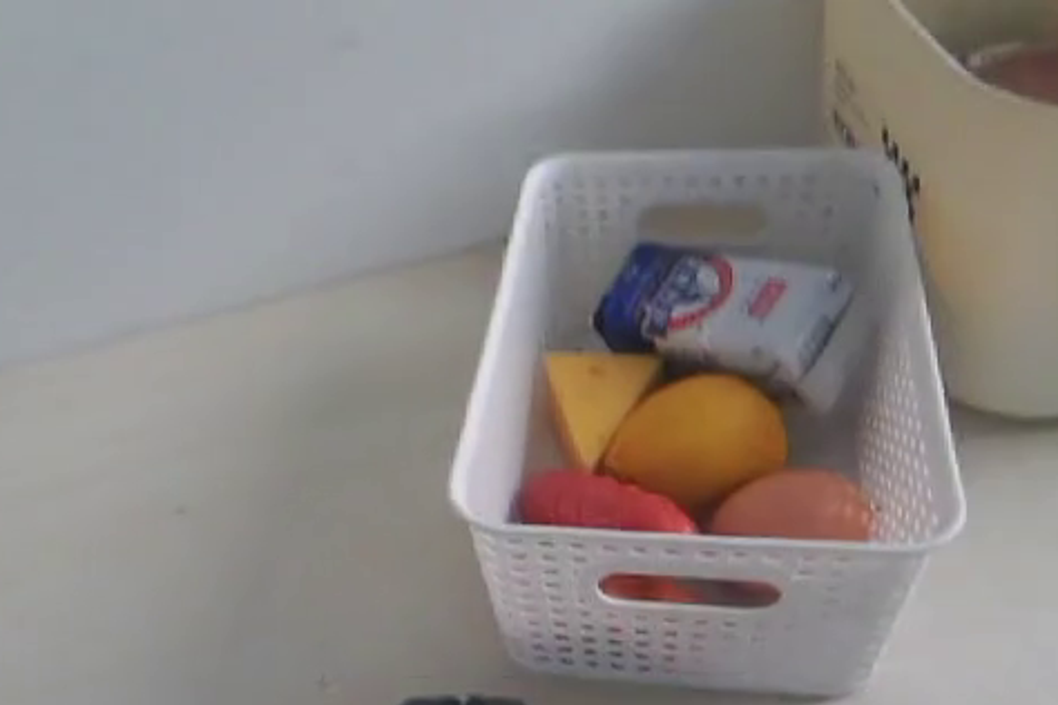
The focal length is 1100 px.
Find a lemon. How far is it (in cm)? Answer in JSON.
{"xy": [706, 433], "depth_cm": 39.2}
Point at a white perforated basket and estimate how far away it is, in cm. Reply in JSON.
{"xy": [835, 210], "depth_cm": 44.5}
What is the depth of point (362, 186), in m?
0.540
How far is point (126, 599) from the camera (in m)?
0.441
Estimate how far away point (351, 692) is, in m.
0.397
